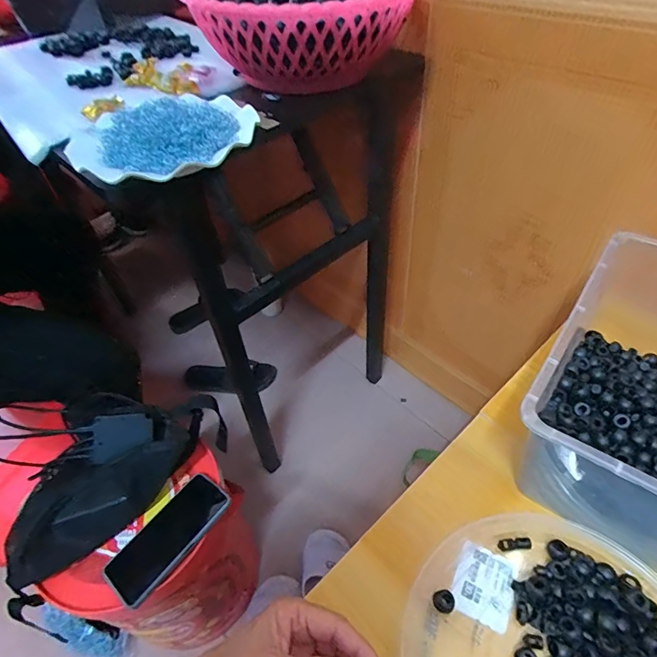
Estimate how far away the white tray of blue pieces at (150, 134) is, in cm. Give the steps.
Edge pixels: (71, 166), (256, 110)
True span across the line of sight ≈ 20.1 cm
Apparent span = sqrt((256 - 71)^2 + (166 - 110)^2) = 193 px
Focal length ≈ 430 px
Depth = focal length * true span / apparent span = 430 * 20.1 / 193 = 44.8 cm
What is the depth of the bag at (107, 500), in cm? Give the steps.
Edge pixels: (152, 406), (11, 589)
True span across the line of sight ≈ 31.9 cm
Apparent span = sqrt((152 - 11)^2 + (589 - 406)^2) = 231 px
Depth = focal length * true span / apparent span = 430 * 31.9 / 231 = 59.4 cm
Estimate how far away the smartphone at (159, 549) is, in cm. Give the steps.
Edge pixels: (219, 487), (115, 594)
True span across the line of sight ≈ 19.7 cm
Apparent span = sqrt((219 - 115)^2 + (594 - 487)^2) = 149 px
Depth = focal length * true span / apparent span = 430 * 19.7 / 149 = 56.9 cm
